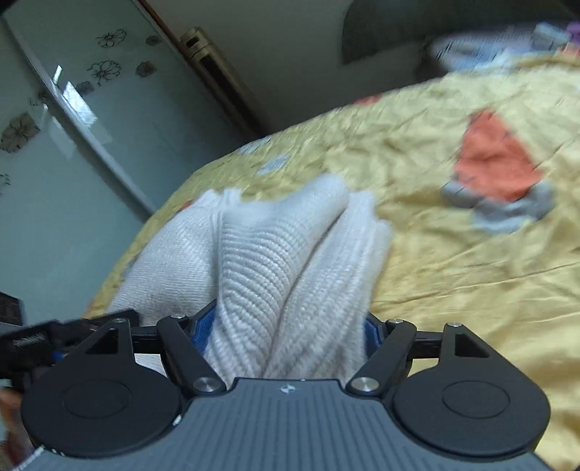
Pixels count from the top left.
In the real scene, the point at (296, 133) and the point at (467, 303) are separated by 20 in, point to point.
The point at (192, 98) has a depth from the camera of 49 in.
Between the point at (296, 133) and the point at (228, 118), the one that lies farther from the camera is the point at (228, 118).
